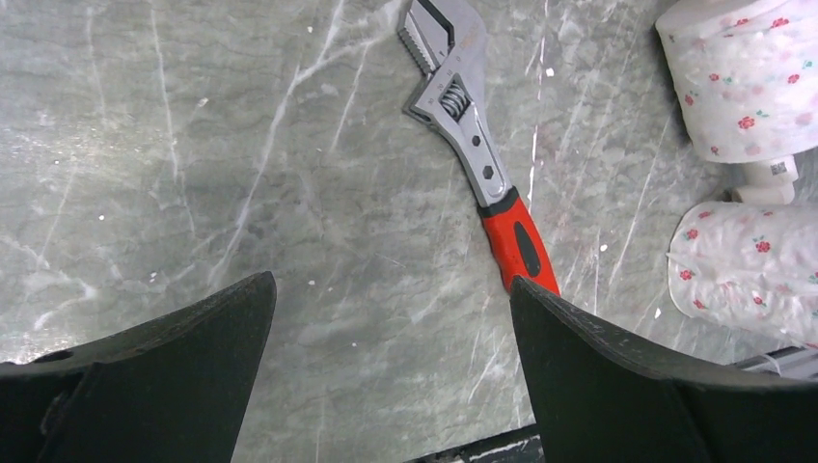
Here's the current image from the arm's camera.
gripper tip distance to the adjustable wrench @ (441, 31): 15 cm
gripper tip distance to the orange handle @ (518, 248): 14 cm
